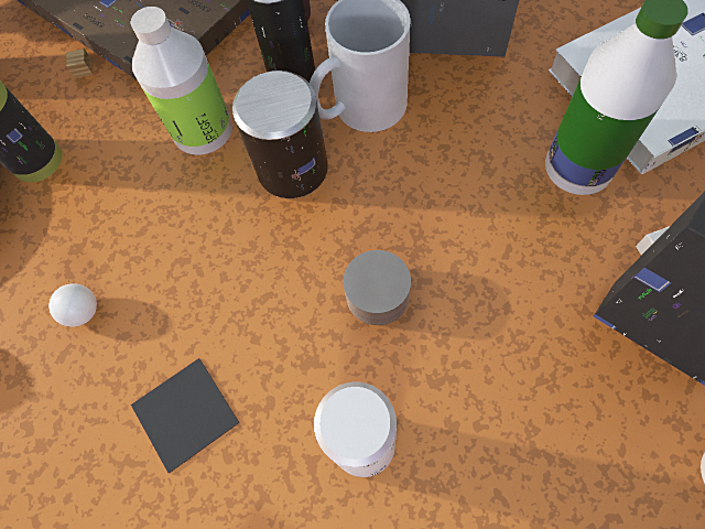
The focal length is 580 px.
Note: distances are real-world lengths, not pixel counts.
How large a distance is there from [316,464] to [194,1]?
0.53 meters

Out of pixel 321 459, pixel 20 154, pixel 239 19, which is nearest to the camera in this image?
pixel 321 459

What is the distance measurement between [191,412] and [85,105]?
0.38 metres

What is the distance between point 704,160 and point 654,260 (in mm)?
247

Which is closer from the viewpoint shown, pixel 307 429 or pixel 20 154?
pixel 307 429

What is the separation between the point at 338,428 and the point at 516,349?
21.5 cm

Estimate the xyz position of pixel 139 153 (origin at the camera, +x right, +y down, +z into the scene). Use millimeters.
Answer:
(-230, -119, 621)

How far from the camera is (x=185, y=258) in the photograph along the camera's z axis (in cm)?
56.8

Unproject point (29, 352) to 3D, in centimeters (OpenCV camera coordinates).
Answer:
(-30.3, 8.2, 54.0)

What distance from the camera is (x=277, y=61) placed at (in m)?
0.59

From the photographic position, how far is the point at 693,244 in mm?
363

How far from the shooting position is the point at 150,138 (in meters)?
0.63

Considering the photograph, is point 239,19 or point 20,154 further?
point 239,19

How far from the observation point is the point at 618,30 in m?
0.61

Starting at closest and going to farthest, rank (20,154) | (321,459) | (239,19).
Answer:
(321,459) < (20,154) < (239,19)

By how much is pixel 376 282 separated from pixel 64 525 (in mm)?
330

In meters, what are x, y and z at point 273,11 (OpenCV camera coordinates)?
(-0.072, -0.232, 0.528)

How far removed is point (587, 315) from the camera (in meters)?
0.52

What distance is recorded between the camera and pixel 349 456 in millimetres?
358

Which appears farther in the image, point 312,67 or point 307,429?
point 312,67

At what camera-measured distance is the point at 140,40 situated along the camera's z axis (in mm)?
495

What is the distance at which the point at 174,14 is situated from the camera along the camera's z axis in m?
0.66

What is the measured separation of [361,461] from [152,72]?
14.90 inches
